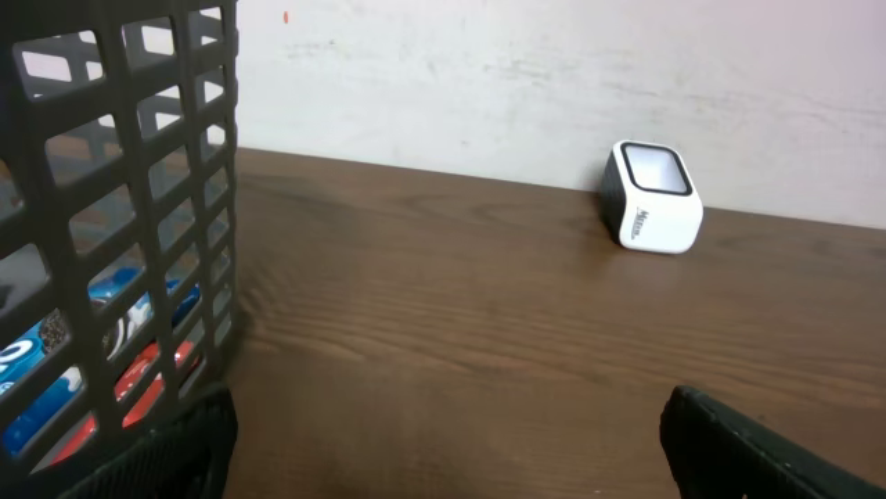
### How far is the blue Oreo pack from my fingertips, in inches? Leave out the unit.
9.8

